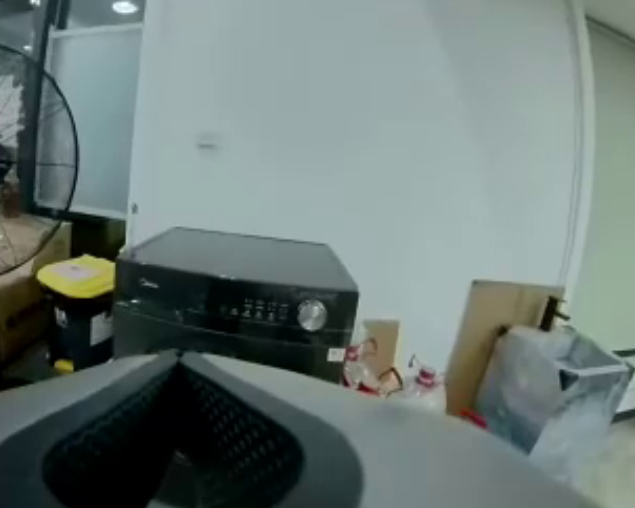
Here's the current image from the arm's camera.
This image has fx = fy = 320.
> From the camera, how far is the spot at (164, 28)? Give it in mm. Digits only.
1157
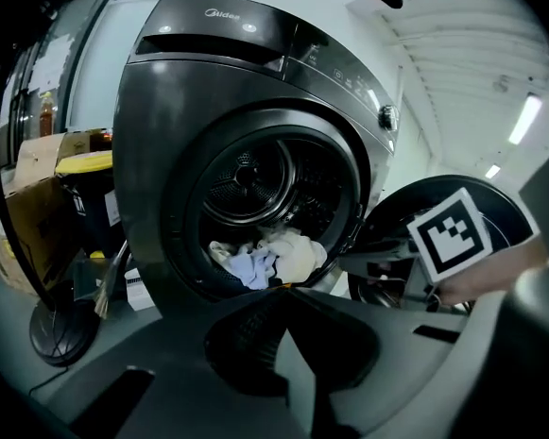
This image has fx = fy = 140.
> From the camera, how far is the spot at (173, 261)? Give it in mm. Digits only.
214
